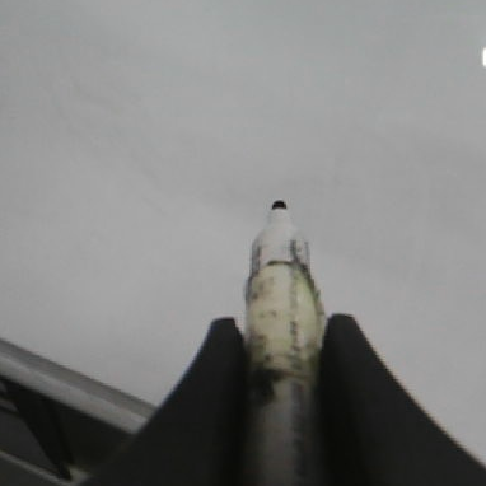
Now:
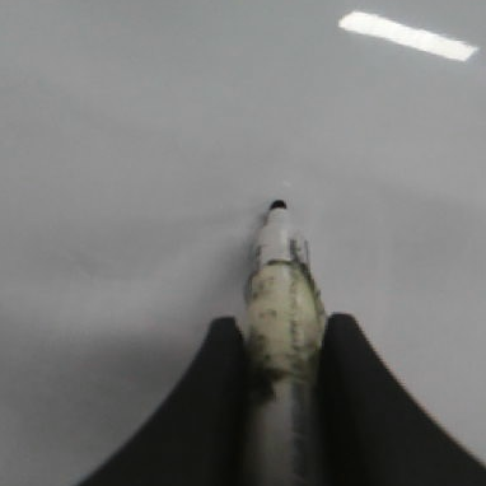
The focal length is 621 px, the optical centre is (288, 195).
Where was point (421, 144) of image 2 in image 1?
[452, 123]
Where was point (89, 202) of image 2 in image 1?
[228, 148]
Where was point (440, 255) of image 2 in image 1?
[463, 204]
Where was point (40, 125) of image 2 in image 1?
[203, 96]
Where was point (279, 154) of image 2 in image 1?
[353, 124]
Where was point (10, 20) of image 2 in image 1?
[193, 29]
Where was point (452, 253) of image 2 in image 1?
[471, 203]
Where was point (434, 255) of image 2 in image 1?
[458, 203]
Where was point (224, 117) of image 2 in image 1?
[319, 97]
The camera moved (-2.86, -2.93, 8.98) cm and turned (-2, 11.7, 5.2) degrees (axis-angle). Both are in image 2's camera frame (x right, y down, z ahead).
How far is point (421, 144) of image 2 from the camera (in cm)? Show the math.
Same point in image 1: (452, 123)
Lens distortion: small
With the camera's turn undone = (452, 123) rotated by (2, -11.7, -5.2) degrees = (314, 95)
Parallax in x = 314 − 421 = -107 px
Pixels from centre = 314 − 288 = 26 px
Depth = (focal length × move right − pixels from centre × move ahead) ÷ parallax = (621 × (-2.86) − 26 × 8.98) ÷ (-107) = (-1776.06 − 233.48) ÷ (-107) = -2009.54 ÷ (-107) = 18.8 cm
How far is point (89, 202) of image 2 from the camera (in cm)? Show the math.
Same point in image 1: (228, 148)
Lens distortion: small
With the camera's turn undone = (228, 148) rotated by (2, -11.7, -5.2) degrees = (90, 135)
Parallax in y = 135 − 202 = -67 px
Pixels from centre = 135 − 195 = -60 px
Depth = (focal length × move down − pixels from centre × move ahead) ÷ parallax = (621 × (-2.93) − (-60) × 8.98) ÷ (-67) = (-1819.53 − (-538.8)) ÷ (-67) = -1280.73 ÷ (-67) = 19.1 cm
